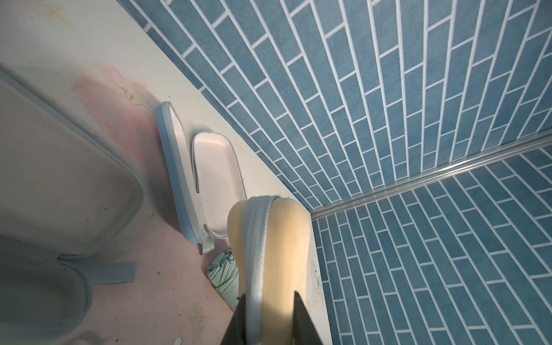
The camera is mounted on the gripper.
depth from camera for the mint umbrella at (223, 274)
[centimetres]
27.3 centimetres
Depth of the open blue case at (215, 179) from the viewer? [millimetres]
353 millimetres
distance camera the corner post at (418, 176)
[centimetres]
68.5 centimetres
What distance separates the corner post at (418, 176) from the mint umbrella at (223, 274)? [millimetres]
737 millimetres
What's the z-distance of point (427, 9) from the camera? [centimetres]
33.4 centimetres
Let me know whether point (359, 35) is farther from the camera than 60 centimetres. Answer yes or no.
no
